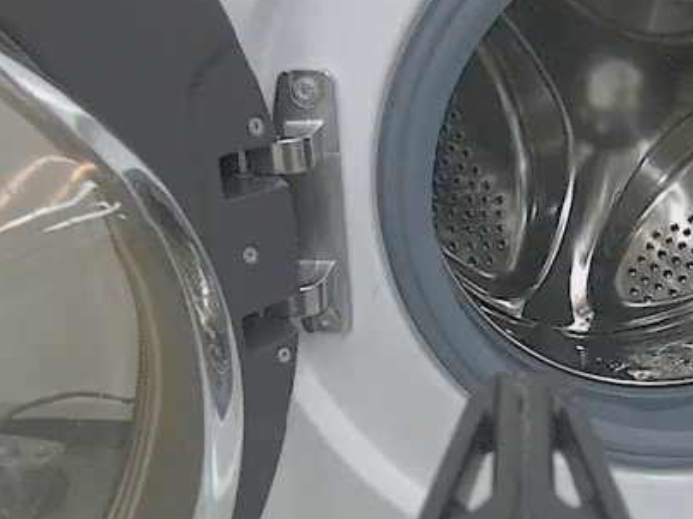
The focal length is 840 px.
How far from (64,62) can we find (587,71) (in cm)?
55.9

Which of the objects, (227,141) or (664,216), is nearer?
(227,141)

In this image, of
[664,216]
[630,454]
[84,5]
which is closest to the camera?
[84,5]

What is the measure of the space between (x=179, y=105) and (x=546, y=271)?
55.0cm

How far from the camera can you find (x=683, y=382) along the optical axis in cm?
51.4

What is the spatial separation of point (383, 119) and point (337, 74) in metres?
0.031

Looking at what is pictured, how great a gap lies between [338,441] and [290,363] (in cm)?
8.2

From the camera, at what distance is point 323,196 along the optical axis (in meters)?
0.455

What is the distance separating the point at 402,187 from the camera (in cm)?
45.2

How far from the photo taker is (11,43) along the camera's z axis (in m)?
0.315

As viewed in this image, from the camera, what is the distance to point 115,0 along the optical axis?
0.335 meters

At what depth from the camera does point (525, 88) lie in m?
0.789

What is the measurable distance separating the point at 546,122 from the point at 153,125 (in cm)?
51.6

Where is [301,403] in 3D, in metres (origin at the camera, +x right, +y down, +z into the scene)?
(-0.026, 0.083, 0.489)

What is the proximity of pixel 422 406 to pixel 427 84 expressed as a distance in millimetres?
185

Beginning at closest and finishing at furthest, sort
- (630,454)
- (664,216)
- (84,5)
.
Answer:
1. (84,5)
2. (630,454)
3. (664,216)

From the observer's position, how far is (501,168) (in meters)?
0.818

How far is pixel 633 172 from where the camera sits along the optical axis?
0.788 meters

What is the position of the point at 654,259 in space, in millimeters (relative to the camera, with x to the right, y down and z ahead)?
(302, -2, 802)

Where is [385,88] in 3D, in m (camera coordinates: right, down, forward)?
(0.020, -0.085, 0.441)

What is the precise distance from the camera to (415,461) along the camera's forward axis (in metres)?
0.504
